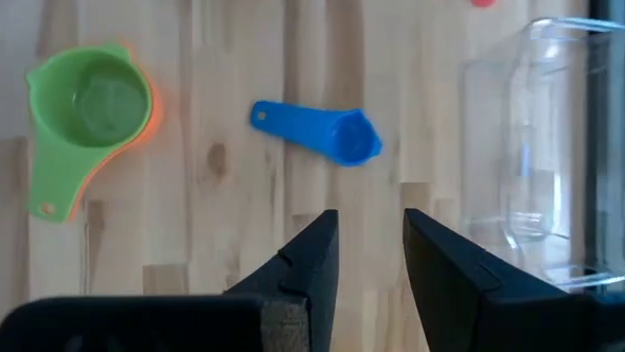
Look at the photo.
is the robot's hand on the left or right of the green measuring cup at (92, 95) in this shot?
Right.
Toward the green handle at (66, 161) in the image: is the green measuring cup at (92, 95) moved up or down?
Down.
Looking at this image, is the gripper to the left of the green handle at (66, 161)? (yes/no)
No.
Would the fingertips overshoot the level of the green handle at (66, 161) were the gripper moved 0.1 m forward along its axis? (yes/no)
No.
